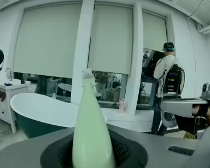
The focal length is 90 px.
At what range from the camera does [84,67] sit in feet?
4.259

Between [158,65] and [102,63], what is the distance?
92.0 centimetres

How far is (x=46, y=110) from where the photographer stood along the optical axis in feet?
3.863

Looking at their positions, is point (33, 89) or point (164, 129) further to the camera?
point (33, 89)

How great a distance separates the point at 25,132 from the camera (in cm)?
65.9

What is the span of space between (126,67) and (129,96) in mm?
520

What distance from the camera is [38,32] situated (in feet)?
4.173

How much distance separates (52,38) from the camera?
1.327 m

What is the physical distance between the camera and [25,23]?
1.191 m

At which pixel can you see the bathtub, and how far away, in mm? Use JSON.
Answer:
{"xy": [38, 111], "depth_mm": 1084}

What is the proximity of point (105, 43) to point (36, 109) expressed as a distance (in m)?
1.604

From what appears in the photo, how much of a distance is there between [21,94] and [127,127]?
179.9 cm

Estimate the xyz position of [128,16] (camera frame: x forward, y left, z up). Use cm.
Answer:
(142.2, -51.3, 132.8)

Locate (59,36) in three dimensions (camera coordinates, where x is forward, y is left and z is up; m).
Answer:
(1.337, 0.837, 0.893)

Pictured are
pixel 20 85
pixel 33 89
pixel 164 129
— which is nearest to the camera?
pixel 20 85

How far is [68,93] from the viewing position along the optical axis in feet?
5.755

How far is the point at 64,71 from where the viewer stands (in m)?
1.419

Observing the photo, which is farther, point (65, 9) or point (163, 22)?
point (163, 22)

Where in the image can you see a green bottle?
(90,127)
